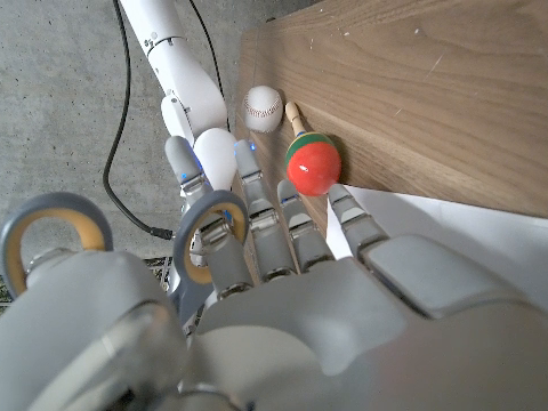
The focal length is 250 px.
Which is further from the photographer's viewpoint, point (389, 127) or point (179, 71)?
point (179, 71)

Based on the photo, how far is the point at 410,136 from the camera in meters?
0.200

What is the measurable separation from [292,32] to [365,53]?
0.672 feet

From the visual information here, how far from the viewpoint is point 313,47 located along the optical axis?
34.2 centimetres

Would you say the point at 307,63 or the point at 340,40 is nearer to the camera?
the point at 340,40

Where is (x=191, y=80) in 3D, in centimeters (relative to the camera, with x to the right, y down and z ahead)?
(-11.8, -16.2, 35.0)

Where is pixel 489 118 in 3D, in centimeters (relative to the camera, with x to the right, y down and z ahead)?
(11.4, -4.3, 15.3)

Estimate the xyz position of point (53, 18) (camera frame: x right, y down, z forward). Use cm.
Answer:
(-57.1, -44.4, 60.2)

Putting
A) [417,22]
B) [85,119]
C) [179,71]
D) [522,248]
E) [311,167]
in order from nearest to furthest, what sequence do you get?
1. [522,248]
2. [417,22]
3. [311,167]
4. [179,71]
5. [85,119]

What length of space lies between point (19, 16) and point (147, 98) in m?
0.332

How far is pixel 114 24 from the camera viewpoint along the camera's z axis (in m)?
0.646

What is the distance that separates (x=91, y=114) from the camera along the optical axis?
0.723 meters

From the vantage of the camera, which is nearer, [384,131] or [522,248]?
[522,248]

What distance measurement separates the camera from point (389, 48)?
0.219 metres

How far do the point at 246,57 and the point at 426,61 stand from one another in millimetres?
615

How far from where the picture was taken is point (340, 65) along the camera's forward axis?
285 mm

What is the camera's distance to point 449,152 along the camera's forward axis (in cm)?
17.3

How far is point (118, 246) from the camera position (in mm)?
930

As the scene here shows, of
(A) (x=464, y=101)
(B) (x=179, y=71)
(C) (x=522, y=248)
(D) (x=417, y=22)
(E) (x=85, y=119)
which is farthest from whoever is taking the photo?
(E) (x=85, y=119)

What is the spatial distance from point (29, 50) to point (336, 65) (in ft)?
2.702

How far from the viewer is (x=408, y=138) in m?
0.202

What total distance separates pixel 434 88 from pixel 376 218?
0.096 metres
